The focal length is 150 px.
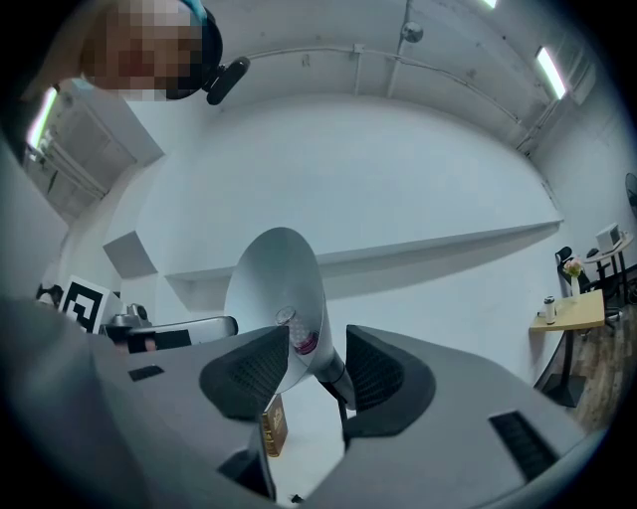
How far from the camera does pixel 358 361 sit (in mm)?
83

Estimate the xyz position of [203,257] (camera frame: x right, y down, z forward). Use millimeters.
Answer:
(-437, 25, 501)

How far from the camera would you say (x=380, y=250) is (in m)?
0.550

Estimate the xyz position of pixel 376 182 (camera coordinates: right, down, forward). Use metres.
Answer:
(0.262, -0.305, 0.605)

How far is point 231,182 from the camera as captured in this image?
0.628 meters

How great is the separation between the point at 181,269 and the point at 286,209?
49.6 cm

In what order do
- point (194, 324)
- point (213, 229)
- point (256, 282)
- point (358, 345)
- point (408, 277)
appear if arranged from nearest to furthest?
1. point (358, 345)
2. point (194, 324)
3. point (256, 282)
4. point (213, 229)
5. point (408, 277)

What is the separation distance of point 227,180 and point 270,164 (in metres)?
0.225

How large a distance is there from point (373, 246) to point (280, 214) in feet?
1.185

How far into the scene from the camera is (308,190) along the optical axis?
591 mm

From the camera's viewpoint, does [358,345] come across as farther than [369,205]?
No

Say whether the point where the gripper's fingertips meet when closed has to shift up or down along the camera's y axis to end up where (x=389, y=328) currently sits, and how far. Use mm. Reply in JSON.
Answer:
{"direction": "down", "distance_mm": 262}

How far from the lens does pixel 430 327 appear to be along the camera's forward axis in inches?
20.84

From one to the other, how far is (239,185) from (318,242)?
468 millimetres

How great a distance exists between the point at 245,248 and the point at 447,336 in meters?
0.940

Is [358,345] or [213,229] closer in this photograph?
[358,345]

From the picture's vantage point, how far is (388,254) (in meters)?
0.640

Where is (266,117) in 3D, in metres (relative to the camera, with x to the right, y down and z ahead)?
(-0.382, -1.009, 0.881)

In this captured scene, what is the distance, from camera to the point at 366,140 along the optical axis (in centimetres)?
72.6

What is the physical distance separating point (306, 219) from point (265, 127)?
0.824 m

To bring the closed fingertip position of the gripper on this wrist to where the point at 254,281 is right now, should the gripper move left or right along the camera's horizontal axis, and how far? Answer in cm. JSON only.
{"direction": "left", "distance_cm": 6.5}

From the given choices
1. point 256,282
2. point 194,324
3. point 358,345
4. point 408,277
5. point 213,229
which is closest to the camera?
point 358,345

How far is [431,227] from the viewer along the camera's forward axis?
20.68 inches

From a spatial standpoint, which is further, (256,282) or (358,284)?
(358,284)

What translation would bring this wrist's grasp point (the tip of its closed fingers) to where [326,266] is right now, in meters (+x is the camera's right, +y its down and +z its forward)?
(0.049, 0.013, 0.539)

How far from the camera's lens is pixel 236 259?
0.494 metres

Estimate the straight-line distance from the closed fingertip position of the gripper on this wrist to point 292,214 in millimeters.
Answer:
493
